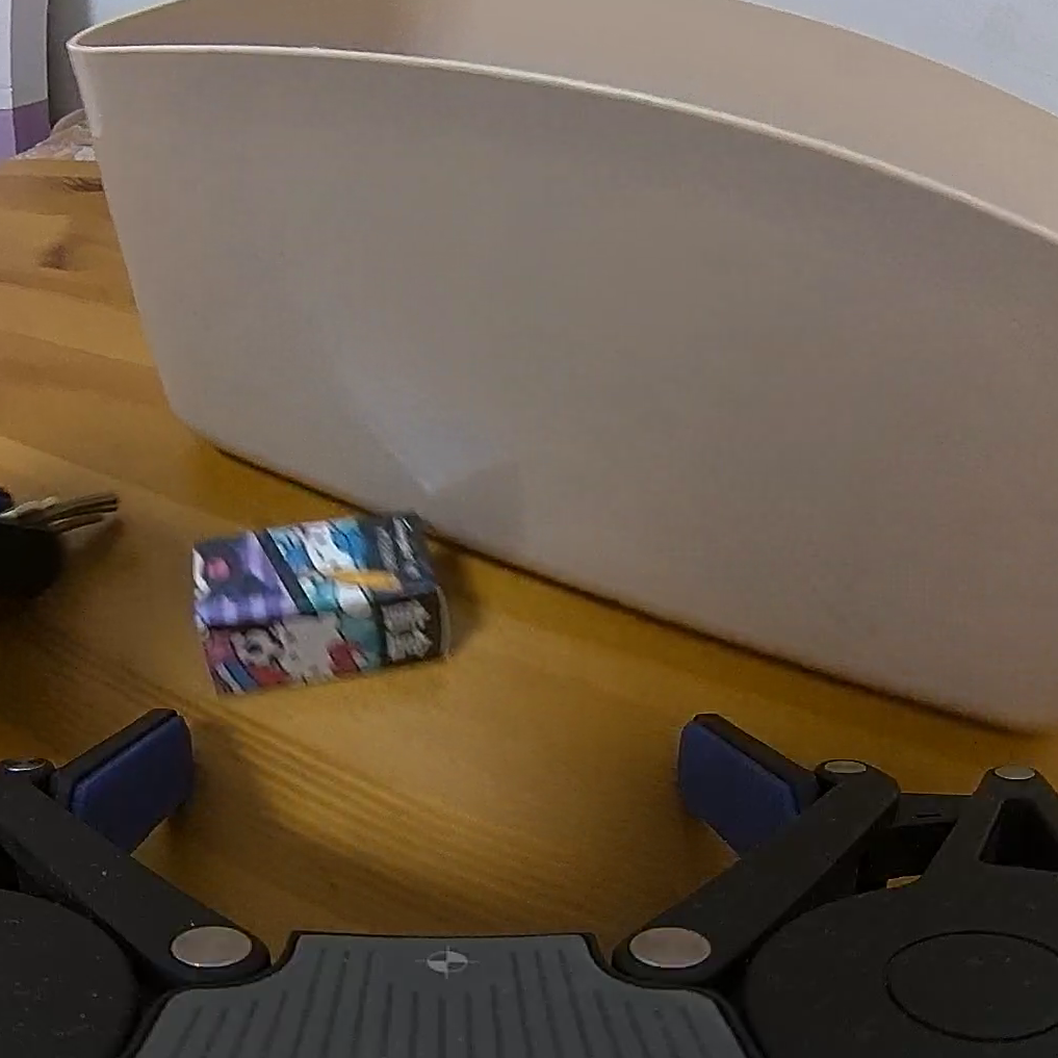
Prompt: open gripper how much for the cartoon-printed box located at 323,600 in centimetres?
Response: 3.4

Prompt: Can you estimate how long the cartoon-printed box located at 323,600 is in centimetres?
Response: 4.9

